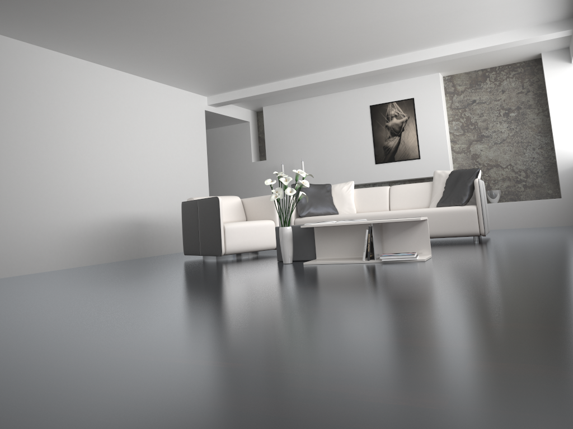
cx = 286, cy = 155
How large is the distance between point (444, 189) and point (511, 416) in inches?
201

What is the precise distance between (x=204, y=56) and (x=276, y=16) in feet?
4.75

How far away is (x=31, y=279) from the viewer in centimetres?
446

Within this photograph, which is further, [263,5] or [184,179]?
[184,179]

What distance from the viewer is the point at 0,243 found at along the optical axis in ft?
16.0

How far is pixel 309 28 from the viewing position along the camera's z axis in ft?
18.4

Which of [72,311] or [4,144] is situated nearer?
[72,311]

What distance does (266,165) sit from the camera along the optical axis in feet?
30.1

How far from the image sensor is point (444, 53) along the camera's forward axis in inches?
256

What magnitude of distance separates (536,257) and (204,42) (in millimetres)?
4135

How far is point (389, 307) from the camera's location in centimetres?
198

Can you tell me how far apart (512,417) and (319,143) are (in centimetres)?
783

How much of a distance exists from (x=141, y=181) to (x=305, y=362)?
5.76 meters

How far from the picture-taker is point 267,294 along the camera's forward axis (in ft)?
8.42

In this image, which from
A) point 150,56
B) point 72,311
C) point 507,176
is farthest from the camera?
point 507,176

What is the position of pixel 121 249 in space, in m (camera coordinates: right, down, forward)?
(-2.09, 1.19, 6.24)

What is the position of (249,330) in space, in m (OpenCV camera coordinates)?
(-0.13, 0.62, 1.74)

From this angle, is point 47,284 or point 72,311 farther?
point 47,284

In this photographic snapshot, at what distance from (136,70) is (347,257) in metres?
4.09

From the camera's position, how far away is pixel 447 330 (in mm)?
1537

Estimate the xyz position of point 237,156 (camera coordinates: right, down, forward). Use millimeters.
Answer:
(-943, 23, 9484)

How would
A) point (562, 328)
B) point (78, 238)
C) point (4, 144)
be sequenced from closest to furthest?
point (562, 328) < point (4, 144) < point (78, 238)

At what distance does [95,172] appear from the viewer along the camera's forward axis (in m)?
6.02
